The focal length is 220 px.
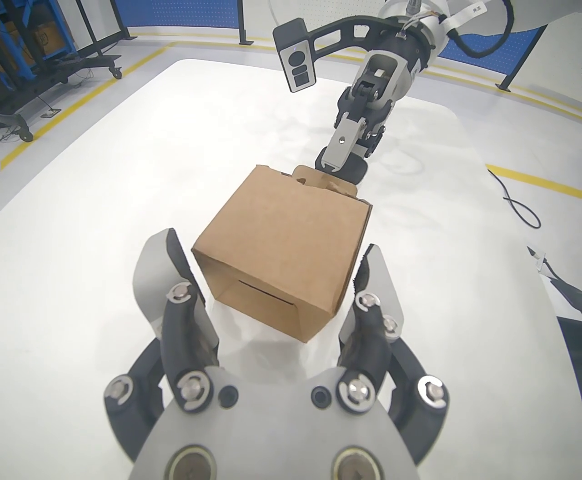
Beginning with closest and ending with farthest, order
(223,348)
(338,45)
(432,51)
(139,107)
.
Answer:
(223,348) < (432,51) < (338,45) < (139,107)

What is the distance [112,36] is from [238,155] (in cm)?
363.1

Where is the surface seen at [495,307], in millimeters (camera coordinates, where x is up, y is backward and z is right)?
(-58, -189, 202)

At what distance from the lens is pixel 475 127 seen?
1644 mm

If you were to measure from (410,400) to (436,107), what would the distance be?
1.832 ft

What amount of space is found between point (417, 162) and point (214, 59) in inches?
103.38

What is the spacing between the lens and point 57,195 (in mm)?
224

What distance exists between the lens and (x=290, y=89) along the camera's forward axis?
0.854 ft

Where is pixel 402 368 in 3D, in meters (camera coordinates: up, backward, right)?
(-0.045, -0.076, 0.045)

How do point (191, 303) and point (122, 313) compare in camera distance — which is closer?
point (191, 303)

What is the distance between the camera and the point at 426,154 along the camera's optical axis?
0.319 meters

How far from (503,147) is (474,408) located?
7.305 feet

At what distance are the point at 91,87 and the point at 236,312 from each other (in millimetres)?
2601

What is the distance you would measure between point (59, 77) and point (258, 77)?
2288mm

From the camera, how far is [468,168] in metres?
0.309

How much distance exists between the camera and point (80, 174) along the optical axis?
0.797 feet

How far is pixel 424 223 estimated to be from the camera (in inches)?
9.45

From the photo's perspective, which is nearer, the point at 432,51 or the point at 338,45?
the point at 432,51

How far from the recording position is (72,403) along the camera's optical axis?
0.126 metres

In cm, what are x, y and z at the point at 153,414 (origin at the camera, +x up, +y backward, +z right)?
(-5.5, -6.7, -4.0)

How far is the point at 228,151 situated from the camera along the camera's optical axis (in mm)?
283

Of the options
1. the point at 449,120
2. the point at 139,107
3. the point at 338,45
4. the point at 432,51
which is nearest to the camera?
the point at 432,51

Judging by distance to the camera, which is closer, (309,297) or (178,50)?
(309,297)
